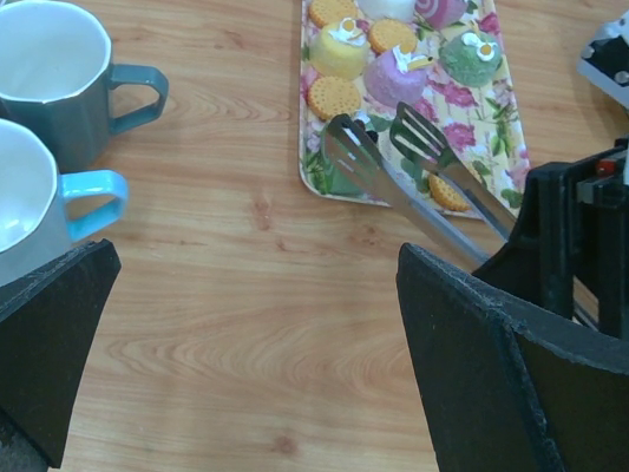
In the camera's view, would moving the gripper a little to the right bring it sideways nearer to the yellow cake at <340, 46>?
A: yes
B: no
A
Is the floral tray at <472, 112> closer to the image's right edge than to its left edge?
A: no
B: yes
B
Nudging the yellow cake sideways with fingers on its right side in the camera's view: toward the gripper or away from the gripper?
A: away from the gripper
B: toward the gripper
B
